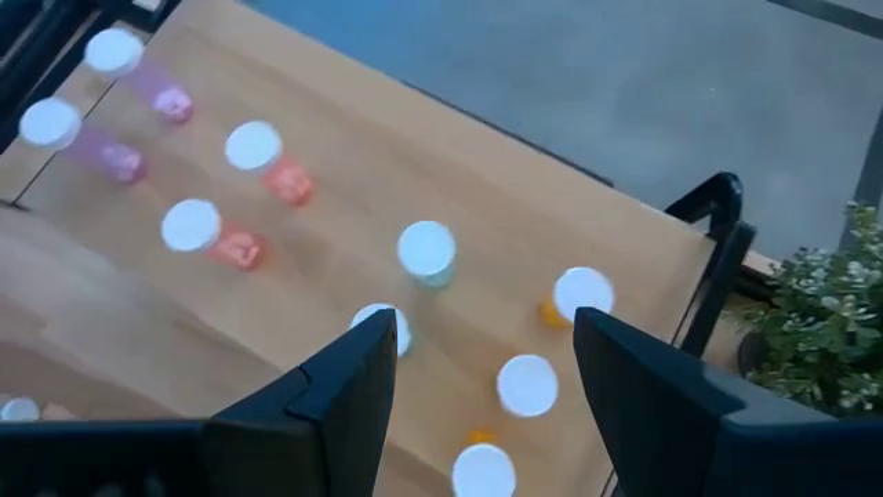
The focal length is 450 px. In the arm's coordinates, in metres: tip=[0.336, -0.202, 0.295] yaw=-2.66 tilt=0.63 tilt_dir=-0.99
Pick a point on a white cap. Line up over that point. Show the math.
White cap: at (526, 378)
Going straight down, the gripper lands at: (488, 351)
Error right in the image ≈ 0.016 m
Error up in the image ≈ -0.015 m
Image right, in the arm's axes = (cos(yaw), sin(yaw)) = (cos(-2.66), sin(-2.66)) = (-0.886, -0.463)
Image up, in the arm's axes = (-sin(yaw), cos(yaw)) = (0.463, -0.886)
Move = error right · image right + error up · image up = 0.016 · (-0.886, -0.463) + (-0.015) · (0.463, -0.886) = (-0.021, 0.006) m
Goal = tip + move = (0.336, -0.202) + (-0.021, 0.006) = (0.315, -0.196) m
Distance to move = √((-0.021)² + 0.006²) = 0.022 m
Lined up to begin with (within 0.02 m)? 0.022 ≥ 0.02, so no
